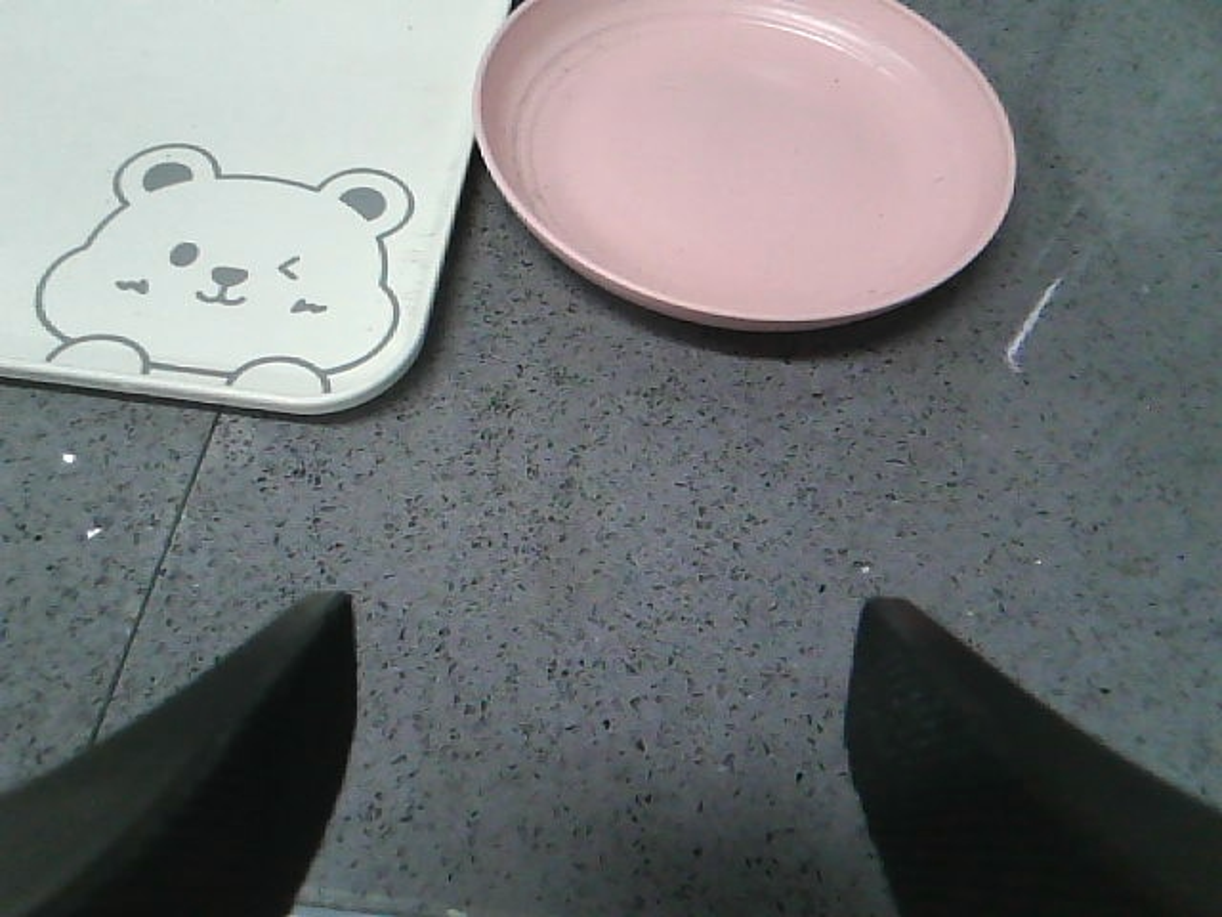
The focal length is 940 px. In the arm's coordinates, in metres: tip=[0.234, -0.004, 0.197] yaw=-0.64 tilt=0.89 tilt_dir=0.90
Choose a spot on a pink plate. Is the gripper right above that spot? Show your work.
Pink plate: pixel (745, 163)
Where the gripper would land: (576, 817)
Offset right in the picture ≈ 0.058 m
Offset up in the picture ≈ 0.239 m
Picture right, in the arm's axes = (cos(yaw), sin(yaw)) = (cos(-0.64), sin(-0.64)) = (0.802, -0.597)
Picture up, in the arm's axes = (-sin(yaw), cos(yaw)) = (0.597, 0.802)
Move = offset right × picture right + offset up × picture up = 0.058 × (0.802, -0.597) + 0.239 × (0.597, 0.802) = (0.189, 0.157) m
Goal = tip + move = (0.234, -0.004) + (0.189, 0.157) = (0.423, 0.153) m
Length of the move = √(0.189² + 0.157²) = 0.246 m
Lined up (within 0.02 m)? 0.246 ≥ 0.02, so no
